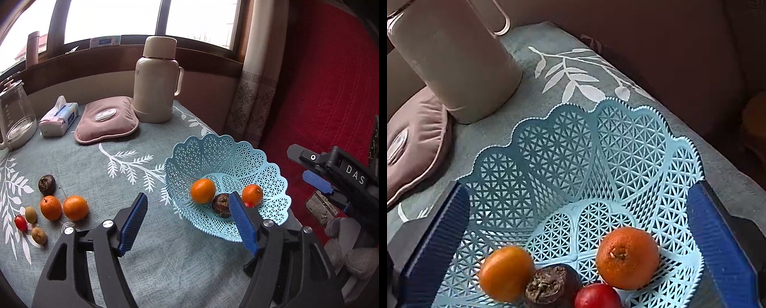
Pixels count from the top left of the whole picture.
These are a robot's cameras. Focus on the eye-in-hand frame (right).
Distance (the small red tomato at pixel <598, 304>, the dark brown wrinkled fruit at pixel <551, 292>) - 3.5 cm
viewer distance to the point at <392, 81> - 63.6 cm
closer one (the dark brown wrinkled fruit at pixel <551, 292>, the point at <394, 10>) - The dark brown wrinkled fruit at pixel <551, 292>
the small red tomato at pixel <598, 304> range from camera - 18.9 cm
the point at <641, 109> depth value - 22.9 cm
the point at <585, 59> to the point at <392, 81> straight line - 45.1 cm
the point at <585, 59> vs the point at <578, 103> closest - The point at <578, 103>
